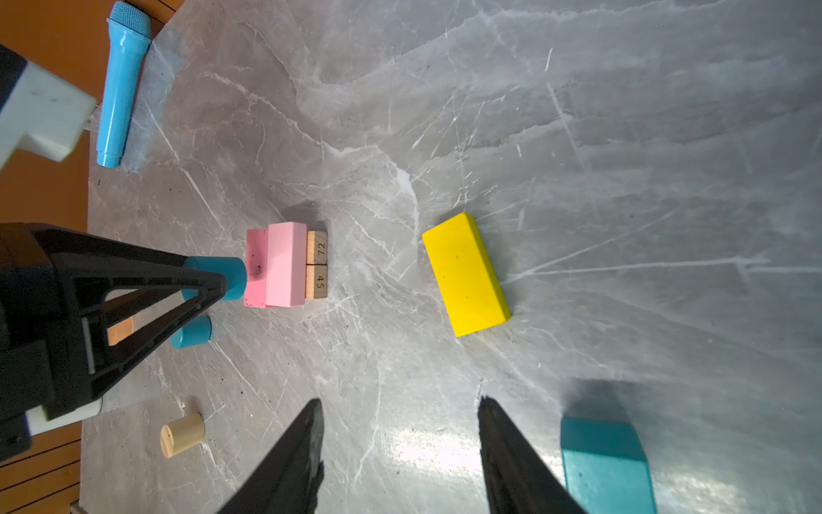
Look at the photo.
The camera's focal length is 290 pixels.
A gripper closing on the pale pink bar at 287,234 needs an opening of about 3.1 cm.
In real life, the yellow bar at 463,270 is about 6.0 cm long.
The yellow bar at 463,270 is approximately 3.2 cm in width.
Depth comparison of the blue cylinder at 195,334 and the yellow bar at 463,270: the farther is the blue cylinder.
